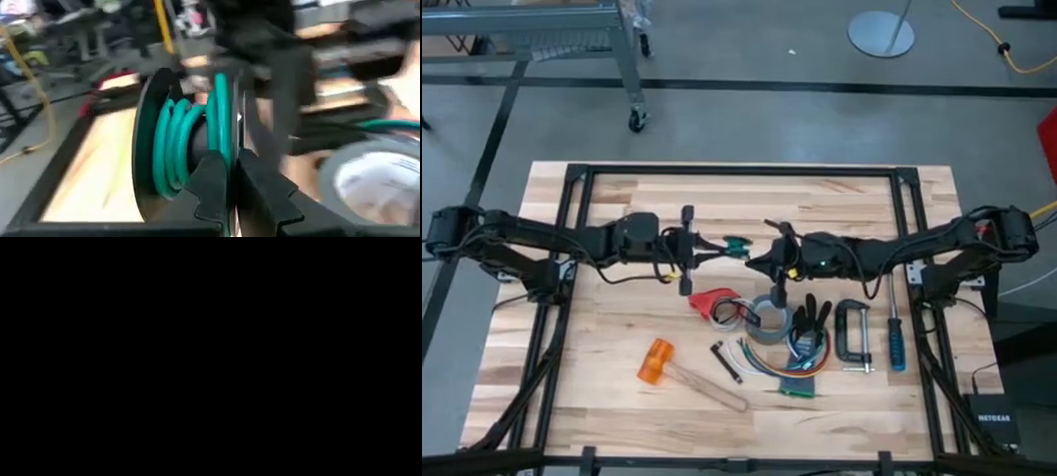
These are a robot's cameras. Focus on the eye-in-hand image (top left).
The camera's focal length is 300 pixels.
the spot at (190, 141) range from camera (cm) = 11.9
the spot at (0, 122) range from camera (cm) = 278.4
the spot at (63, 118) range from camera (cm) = 256.7
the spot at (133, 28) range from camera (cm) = 210.9
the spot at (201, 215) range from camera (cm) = 6.1
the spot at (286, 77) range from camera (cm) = 17.9
